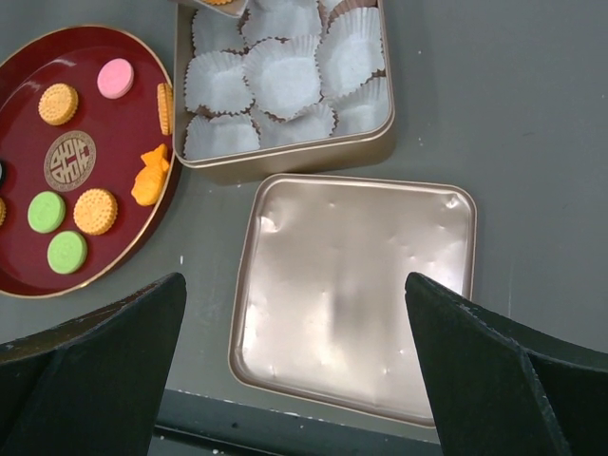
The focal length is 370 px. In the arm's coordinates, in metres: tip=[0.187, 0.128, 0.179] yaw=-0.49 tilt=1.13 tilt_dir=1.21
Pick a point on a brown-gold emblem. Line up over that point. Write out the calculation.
Brown-gold emblem: at (70, 156)
Where the gripper would land: (350, 301)
Error right in the picture ~ -0.305 m
Error up in the picture ~ 0.159 m
Picture right, in the arm's axes = (cos(yaw), sin(yaw)) = (cos(-0.49), sin(-0.49)) = (0.882, -0.471)
Picture up, in the arm's axes = (-sin(yaw), cos(yaw)) = (0.471, 0.882)
Move = error right * picture right + error up * picture up = -0.305 * (0.882, -0.471) + 0.159 * (0.471, 0.882) = (-0.194, 0.284) m
Goal = tip + move = (0.187, 0.128) + (-0.194, 0.284) = (-0.007, 0.412) m
Distance to move = sqrt((-0.194)**2 + 0.284**2) = 0.344 m
Lined up before the move (within 0.02 m)? 0.344 >= 0.02, so no
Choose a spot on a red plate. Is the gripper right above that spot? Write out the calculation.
Red plate: at (96, 149)
Where the gripper would land: (350, 301)
Error right in the picture ~ -0.270 m
Error up in the picture ~ 0.163 m
Picture right, in the arm's axes = (cos(yaw), sin(yaw)) = (cos(-0.49), sin(-0.49)) = (0.882, -0.471)
Picture up, in the arm's axes = (-sin(yaw), cos(yaw)) = (0.471, 0.882)
Move = error right * picture right + error up * picture up = -0.270 * (0.882, -0.471) + 0.163 * (0.471, 0.882) = (-0.161, 0.271) m
Goal = tip + move = (0.187, 0.128) + (-0.161, 0.271) = (0.026, 0.399) m
Distance to move = sqrt((-0.161)**2 + 0.271**2) = 0.315 m
Lined up (within 0.02 m)? 0.315 >= 0.02, so no
